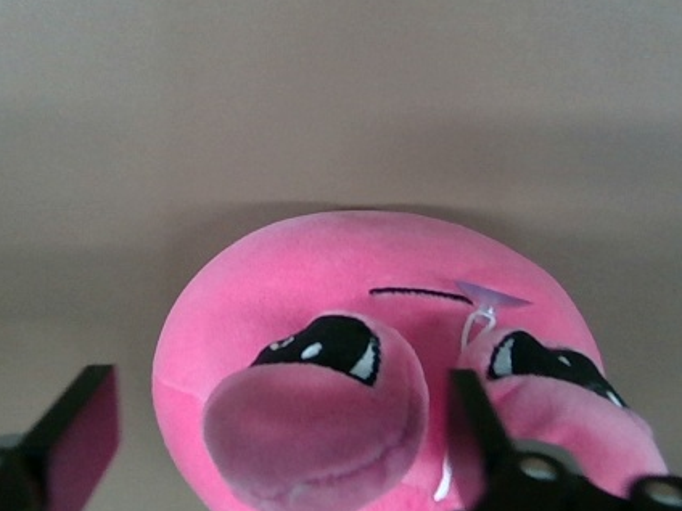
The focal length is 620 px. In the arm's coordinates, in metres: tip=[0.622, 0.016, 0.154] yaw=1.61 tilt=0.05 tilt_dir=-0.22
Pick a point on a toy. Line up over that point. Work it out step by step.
Toy: at (309, 349)
Spot straight below the gripper: (288, 389)
Gap right in the picture ≈ 0.005 m
Gap up in the picture ≈ 0.012 m
Picture right, in the arm's axes = (cos(yaw), sin(yaw)) = (cos(1.61), sin(1.61)) = (-0.039, 0.999)
Picture up, in the arm's axes = (-sin(yaw), cos(yaw)) = (-0.999, -0.039)
Move = gap right × picture right + gap up × picture up = 0.005 × (-0.039, 0.999) + 0.012 × (-0.999, -0.039) = (-0.012, 0.005) m
New position = tip + move = (0.622, 0.016) + (-0.012, 0.005) = (0.610, 0.021) m
Distance to move = √((-0.012)² + 0.005²) = 0.013 m
Lined up before the move (within 0.02 m)? 0.013 < 0.02, so yes
